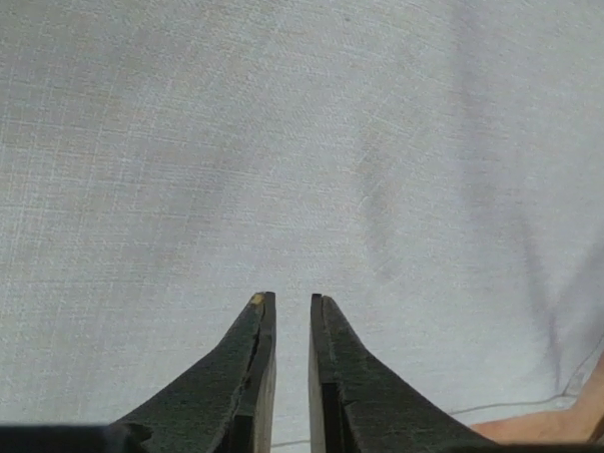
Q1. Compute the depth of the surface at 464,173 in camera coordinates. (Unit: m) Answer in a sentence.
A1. From the look of it, the surface at 464,173 is 0.275 metres from the camera.

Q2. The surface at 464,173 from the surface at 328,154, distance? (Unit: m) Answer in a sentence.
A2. In the real scene, the surface at 464,173 and the surface at 328,154 are separated by 0.075 metres, point to point.

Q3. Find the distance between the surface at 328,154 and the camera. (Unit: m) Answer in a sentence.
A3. The surface at 328,154 lies at roughly 0.230 metres from the camera.

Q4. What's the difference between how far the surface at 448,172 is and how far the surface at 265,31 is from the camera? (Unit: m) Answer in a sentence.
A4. The distance from the camera to the surface at 448,172 exceeds that to the surface at 265,31 by 0.077 metres.

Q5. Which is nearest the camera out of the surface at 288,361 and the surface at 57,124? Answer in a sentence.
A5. The surface at 288,361 and the surface at 57,124 differ in depth, and the closer of them is the surface at 57,124.

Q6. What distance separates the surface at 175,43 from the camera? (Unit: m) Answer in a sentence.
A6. The camera sees the surface at 175,43 at a depth of 0.180 metres.

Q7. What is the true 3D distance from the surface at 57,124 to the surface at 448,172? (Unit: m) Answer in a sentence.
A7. Measured point to point, the surface at 57,124 and the surface at 448,172 are 0.159 metres apart.

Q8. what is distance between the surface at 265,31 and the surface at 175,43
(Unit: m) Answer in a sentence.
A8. The 3D distance between the surface at 265,31 and the surface at 175,43 comes to 0.028 metres.

